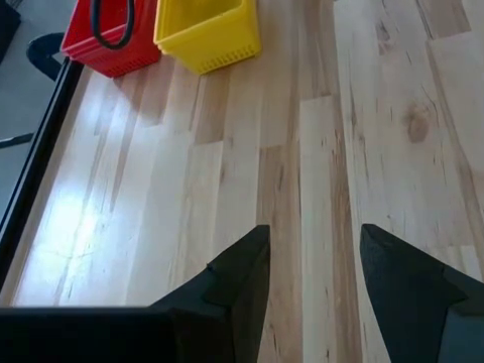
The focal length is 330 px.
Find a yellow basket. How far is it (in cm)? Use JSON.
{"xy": [205, 28], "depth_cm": 36.5}
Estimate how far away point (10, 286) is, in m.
0.376
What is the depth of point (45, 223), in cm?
40.3
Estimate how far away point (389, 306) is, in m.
0.083
